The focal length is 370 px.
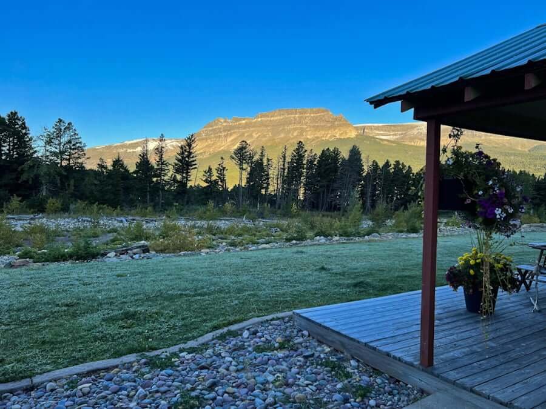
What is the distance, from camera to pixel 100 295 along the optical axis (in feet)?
15.0

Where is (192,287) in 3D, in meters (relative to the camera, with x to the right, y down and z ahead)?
(-1.12, 1.16, 5.11)

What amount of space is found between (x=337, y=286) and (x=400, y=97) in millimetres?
3523

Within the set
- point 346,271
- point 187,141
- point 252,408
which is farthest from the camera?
point 187,141

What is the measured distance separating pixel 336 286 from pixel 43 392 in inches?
148

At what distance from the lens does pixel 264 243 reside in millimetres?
11383

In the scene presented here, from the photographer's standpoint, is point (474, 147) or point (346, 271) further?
point (346, 271)

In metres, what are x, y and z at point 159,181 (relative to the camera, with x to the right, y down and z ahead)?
(-10.49, -2.13, 33.94)

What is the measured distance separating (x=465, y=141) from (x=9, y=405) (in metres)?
3.92

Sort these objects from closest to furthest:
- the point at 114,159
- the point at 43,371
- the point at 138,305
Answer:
the point at 43,371
the point at 138,305
the point at 114,159

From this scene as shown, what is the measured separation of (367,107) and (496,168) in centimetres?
98

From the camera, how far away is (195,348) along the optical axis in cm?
299

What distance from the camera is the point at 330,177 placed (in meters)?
37.9

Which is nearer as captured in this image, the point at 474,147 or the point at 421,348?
the point at 421,348

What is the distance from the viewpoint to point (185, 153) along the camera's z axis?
3778 centimetres

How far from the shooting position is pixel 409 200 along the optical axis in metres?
31.6

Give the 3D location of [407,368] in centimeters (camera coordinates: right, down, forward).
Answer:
(85, 104, 234)

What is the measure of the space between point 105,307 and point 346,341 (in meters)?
2.76

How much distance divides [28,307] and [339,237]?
9930 millimetres

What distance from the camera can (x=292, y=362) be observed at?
2.76 meters

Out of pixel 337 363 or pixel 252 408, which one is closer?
pixel 252 408

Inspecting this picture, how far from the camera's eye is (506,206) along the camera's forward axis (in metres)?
2.46

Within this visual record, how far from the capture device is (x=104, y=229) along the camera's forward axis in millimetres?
13289
